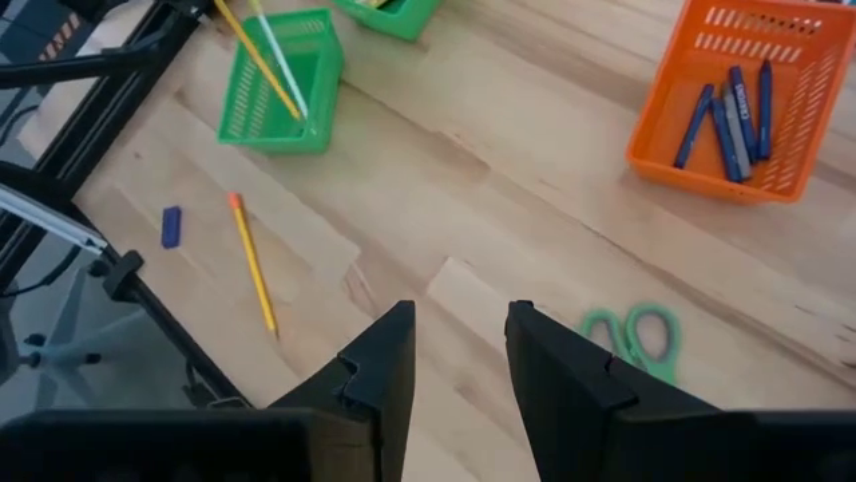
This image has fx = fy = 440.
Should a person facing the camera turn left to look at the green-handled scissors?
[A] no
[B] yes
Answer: B
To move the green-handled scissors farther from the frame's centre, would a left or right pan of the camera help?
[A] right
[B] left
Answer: B
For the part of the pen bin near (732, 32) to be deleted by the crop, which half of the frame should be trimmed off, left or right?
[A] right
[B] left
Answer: A
